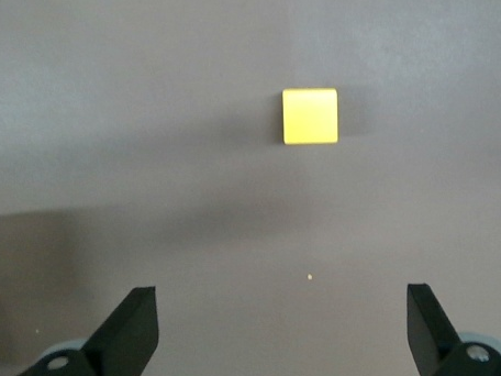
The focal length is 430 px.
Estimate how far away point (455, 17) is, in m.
0.425
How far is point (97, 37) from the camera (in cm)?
43.3
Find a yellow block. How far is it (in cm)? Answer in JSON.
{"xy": [309, 108], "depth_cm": 38.8}
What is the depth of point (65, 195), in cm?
45.2
